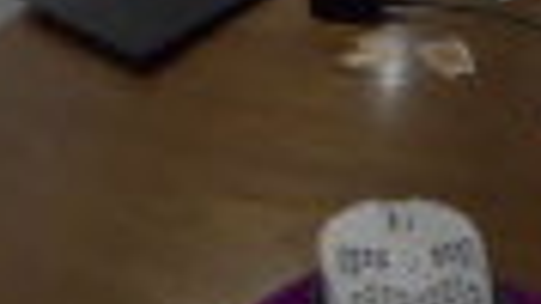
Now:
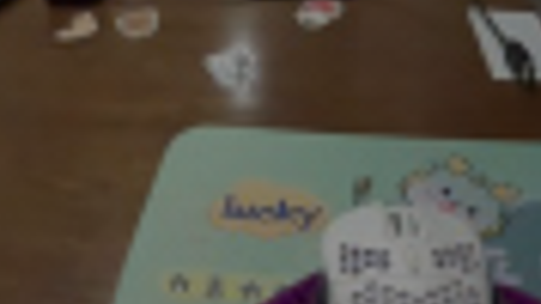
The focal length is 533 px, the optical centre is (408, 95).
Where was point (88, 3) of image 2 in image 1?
[364, 22]
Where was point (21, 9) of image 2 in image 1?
[273, 18]
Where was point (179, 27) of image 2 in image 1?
[491, 67]
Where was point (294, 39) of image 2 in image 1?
out of view
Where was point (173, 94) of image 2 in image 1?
[531, 156]
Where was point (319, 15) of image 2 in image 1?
out of view
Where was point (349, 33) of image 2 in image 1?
out of view
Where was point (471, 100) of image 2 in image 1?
out of view
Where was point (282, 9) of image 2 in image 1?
out of view
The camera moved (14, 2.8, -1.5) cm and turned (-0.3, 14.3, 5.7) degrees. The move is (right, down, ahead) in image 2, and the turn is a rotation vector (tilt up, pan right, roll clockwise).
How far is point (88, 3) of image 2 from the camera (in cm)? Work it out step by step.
Same point in image 1: (364, 22)
Lens distortion: too large to triangulate
Estimated depth ~ 38.4 cm
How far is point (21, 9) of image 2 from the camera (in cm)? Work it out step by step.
Same point in image 1: (273, 18)
Lens distortion: too large to triangulate
Estimated depth ~ 36.9 cm
